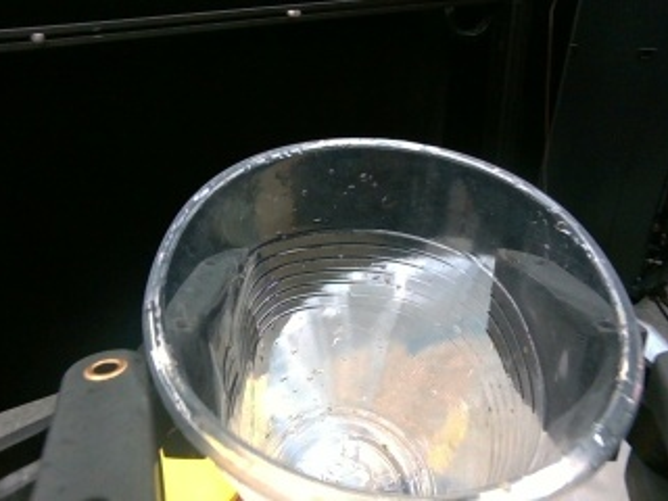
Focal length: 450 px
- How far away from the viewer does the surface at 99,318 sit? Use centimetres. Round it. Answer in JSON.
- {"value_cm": 129}
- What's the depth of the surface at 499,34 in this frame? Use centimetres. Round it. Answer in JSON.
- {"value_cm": 145}
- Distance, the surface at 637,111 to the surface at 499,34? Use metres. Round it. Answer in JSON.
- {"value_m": 0.51}
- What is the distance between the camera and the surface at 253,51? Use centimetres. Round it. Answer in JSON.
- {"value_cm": 118}
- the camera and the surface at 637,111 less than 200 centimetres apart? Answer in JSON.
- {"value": true}
